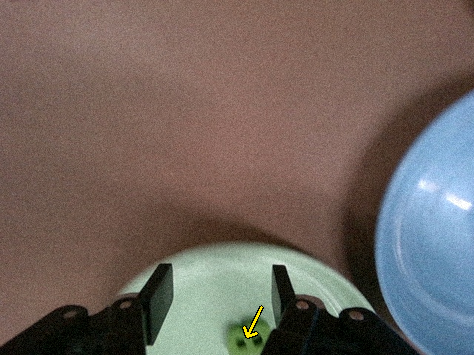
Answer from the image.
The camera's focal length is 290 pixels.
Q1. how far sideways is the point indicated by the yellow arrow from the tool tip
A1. 16 mm to the right

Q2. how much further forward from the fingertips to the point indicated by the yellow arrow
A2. 26 mm

